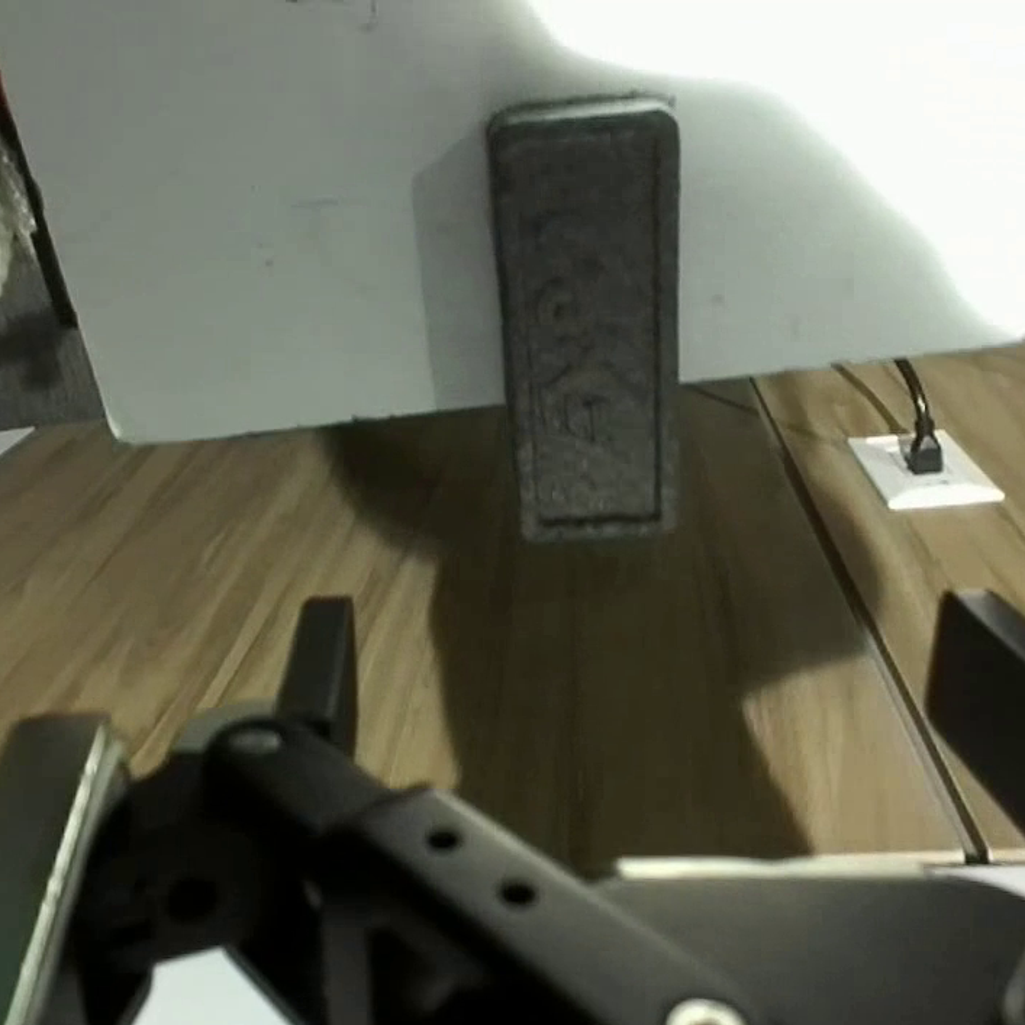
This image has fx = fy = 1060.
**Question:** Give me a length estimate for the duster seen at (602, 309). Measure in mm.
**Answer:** 130 mm.

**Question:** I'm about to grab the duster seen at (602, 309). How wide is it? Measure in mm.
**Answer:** 50 mm.

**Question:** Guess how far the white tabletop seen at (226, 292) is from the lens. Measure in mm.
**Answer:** 337 mm.

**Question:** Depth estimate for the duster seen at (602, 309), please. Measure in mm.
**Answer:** 304 mm.

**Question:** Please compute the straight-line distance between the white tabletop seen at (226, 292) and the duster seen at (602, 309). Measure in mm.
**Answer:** 120 mm.

